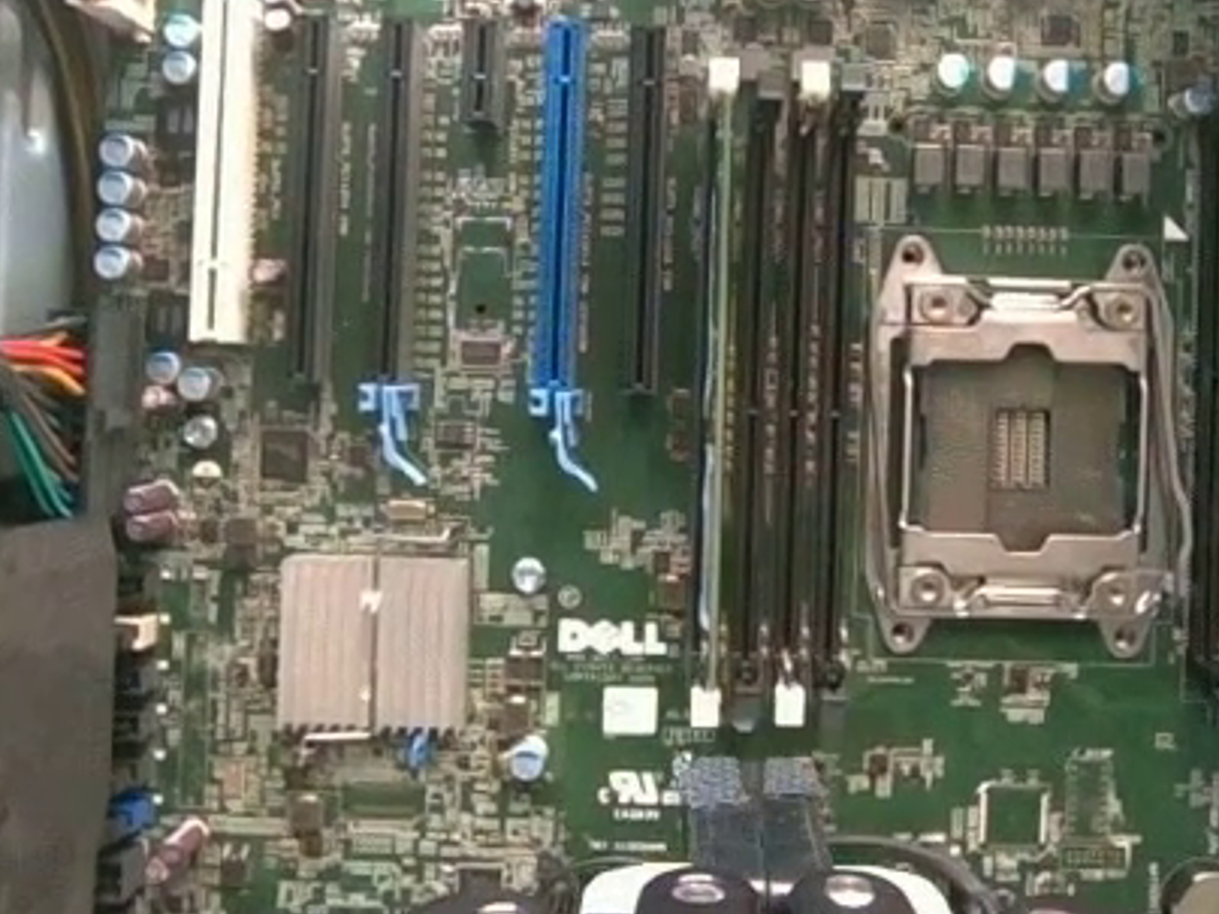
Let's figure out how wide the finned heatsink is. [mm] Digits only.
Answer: 45
